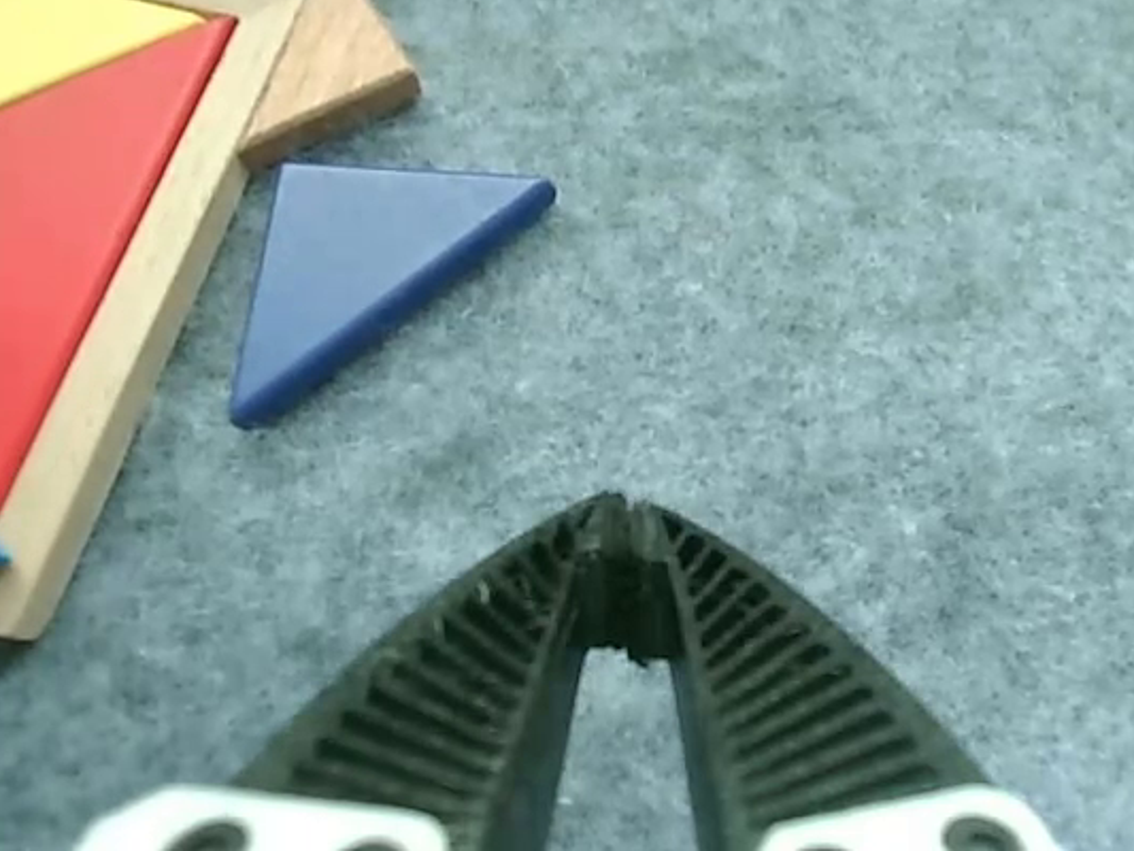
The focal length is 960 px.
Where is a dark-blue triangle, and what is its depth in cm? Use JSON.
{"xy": [352, 275], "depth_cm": 15.9}
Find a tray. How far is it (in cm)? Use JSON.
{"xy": [135, 318], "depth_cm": 15.5}
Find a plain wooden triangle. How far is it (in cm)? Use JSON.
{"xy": [328, 56], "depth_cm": 17.5}
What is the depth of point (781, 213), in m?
0.179
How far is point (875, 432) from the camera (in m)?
0.163
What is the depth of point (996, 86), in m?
0.192
